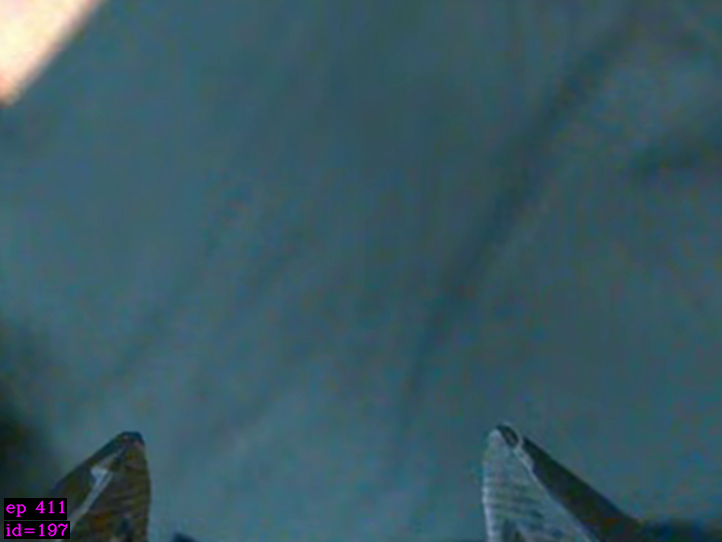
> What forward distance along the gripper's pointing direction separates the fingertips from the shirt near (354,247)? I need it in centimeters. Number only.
20.7
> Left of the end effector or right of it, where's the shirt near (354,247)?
right
